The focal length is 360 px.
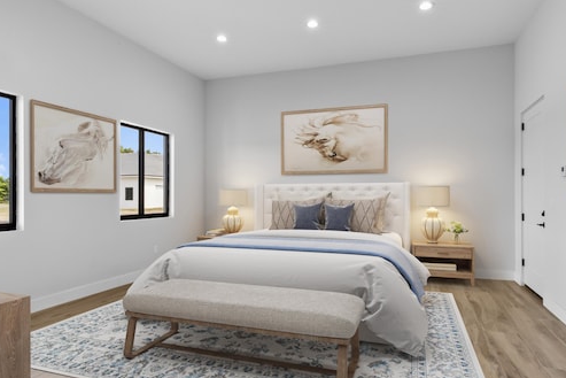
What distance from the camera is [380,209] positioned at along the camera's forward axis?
4.16 metres

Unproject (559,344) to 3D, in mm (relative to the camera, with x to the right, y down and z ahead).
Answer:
(1976, 1105, 2461)

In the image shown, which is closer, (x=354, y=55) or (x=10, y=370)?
(x=10, y=370)

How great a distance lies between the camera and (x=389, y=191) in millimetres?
4571

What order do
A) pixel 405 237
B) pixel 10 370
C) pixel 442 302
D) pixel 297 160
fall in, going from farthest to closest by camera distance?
1. pixel 297 160
2. pixel 405 237
3. pixel 442 302
4. pixel 10 370

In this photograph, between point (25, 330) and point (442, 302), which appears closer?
point (25, 330)

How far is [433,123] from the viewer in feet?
15.1

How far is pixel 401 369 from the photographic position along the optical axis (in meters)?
2.18

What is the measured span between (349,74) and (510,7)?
2.02m

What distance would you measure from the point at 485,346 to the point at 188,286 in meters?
2.11

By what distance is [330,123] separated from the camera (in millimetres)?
5024

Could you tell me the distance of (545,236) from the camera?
10.9 feet

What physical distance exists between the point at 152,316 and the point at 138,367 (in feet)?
1.02

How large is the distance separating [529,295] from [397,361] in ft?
7.46

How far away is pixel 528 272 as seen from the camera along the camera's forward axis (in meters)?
3.87

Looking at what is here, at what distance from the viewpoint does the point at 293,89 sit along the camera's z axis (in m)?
5.26

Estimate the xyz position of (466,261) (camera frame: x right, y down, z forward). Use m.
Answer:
(2.33, 0.91, 4.42)

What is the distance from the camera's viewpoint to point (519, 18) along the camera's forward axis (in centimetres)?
365

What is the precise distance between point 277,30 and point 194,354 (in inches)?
131

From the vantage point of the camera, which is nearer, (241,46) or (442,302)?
(442,302)

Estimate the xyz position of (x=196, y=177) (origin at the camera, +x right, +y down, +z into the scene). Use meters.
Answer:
(-1.32, -0.18, 5.59)

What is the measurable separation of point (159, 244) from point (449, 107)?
4206mm

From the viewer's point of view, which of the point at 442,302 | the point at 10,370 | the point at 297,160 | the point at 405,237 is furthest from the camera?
the point at 297,160
